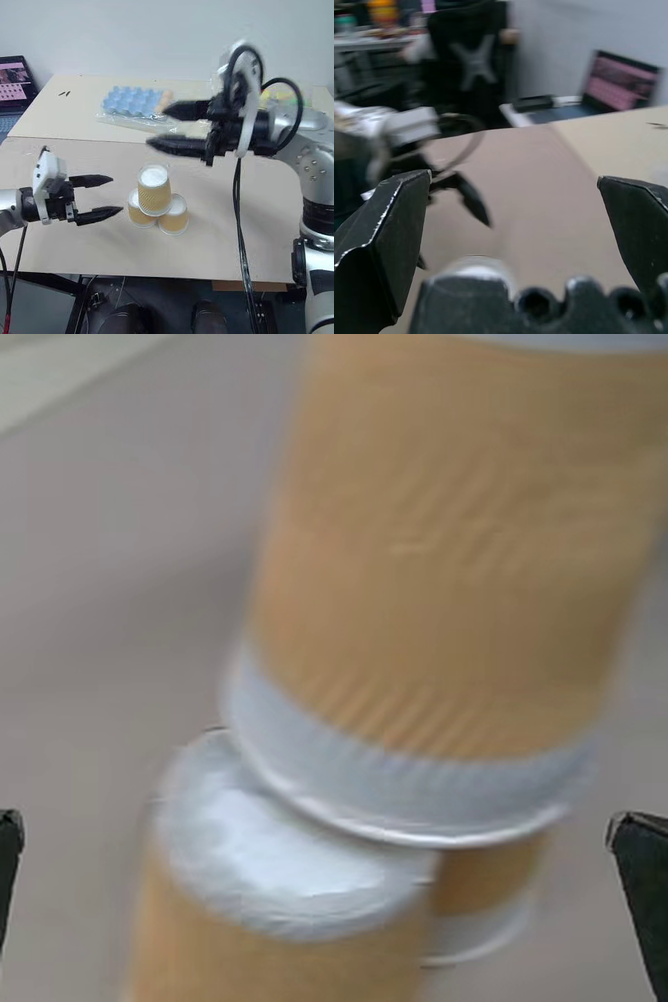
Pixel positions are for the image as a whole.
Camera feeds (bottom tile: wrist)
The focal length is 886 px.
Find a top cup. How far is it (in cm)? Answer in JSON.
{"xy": [476, 538], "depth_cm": 12.6}
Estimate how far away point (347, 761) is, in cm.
15.1
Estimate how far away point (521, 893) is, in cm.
23.1
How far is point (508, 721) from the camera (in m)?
0.144
